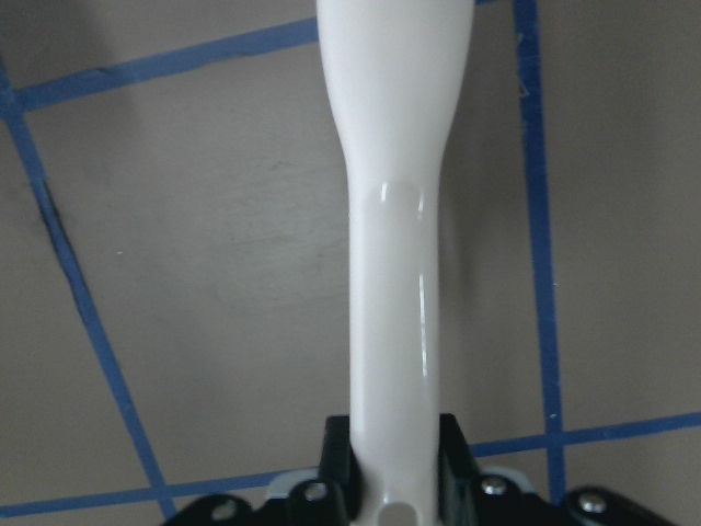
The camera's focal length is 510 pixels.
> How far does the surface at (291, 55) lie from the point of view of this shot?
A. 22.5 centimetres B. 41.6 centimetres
A
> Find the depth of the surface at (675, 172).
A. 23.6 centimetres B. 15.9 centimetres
A
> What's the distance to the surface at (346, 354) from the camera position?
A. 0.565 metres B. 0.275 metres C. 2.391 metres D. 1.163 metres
B
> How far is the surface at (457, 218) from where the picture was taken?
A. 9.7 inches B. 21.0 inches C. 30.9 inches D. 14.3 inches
A
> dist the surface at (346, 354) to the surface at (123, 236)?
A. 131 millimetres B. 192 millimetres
A
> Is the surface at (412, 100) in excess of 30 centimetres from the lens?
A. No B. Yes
A
